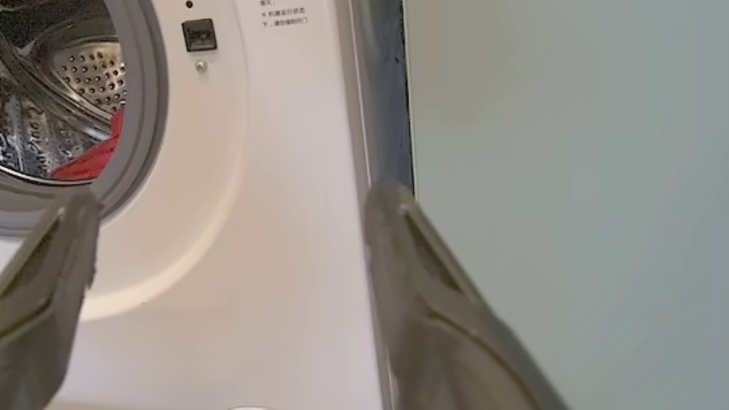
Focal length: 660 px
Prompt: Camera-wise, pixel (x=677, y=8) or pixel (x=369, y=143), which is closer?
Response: Pixel (x=677, y=8)

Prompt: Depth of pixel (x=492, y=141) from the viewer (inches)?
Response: 17.6 inches

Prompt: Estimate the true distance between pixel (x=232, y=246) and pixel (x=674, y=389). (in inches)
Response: 13.3 inches

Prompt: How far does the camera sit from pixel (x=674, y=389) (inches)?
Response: 21.8 inches

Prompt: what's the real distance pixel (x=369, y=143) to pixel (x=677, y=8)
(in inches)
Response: 7.6 inches

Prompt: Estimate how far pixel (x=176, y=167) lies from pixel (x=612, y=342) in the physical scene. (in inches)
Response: 13.4 inches

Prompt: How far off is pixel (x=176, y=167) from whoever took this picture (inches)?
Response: 19.4 inches

